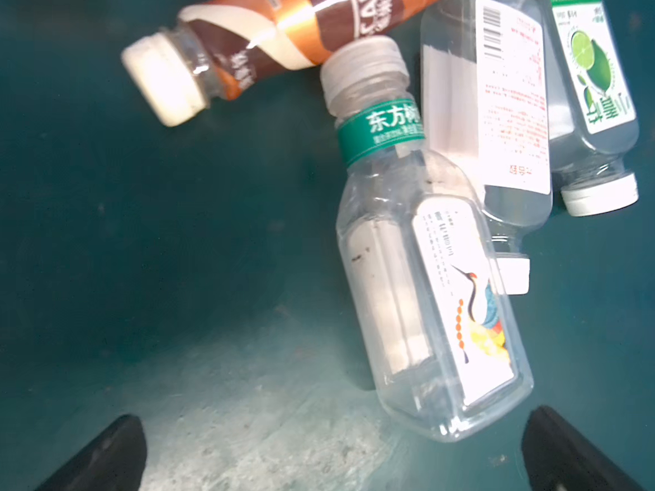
1. When the white cap at pixel (153, 61) is dragged toward the photo's centre, which side of it leads, right or left?
right
2. In a swap of the bottle at pixel (451, 373) and the white cap at pixel (153, 61), is the bottle at pixel (451, 373)'s trip across the image toward the left or right?
left
3. With y measured upward from the image's bottom edge, which of the bottle at pixel (451, 373) or the white cap at pixel (153, 61) comes first when sorting by y descending?
the white cap
